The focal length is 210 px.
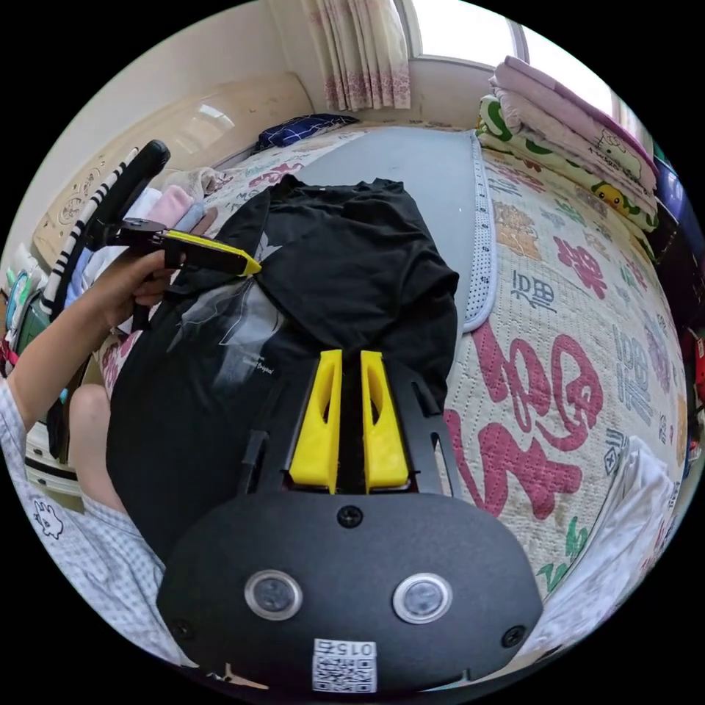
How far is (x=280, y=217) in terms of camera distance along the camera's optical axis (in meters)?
0.442

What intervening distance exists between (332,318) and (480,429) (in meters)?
0.258

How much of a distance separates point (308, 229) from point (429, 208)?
28.4 cm

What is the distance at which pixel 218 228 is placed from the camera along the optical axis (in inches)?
22.80

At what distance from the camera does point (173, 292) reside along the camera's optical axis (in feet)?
1.250

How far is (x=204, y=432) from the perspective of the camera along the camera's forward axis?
0.855 ft

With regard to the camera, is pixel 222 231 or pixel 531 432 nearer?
pixel 531 432

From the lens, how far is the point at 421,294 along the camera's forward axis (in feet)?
0.891

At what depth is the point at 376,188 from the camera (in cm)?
42.3

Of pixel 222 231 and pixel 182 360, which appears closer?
pixel 182 360

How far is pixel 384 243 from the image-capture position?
0.327m

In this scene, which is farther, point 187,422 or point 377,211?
point 377,211

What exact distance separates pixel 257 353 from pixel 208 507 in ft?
0.846

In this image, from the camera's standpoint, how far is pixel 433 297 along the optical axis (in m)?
0.270

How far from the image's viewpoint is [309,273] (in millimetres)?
331

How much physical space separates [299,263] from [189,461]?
1.285 feet

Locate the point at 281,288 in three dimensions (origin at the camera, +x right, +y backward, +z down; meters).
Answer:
(-0.119, -0.327, -0.117)

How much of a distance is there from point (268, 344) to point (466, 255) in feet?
1.270

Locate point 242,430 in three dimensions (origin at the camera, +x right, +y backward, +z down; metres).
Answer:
(-0.153, -0.254, 0.101)

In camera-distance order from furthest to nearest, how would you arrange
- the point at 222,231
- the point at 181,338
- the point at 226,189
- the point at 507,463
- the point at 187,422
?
the point at 226,189, the point at 222,231, the point at 181,338, the point at 187,422, the point at 507,463

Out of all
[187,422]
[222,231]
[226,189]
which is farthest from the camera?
[226,189]

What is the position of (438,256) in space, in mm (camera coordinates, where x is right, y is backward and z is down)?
(138, -288, -160)

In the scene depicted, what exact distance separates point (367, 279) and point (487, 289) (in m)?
0.209
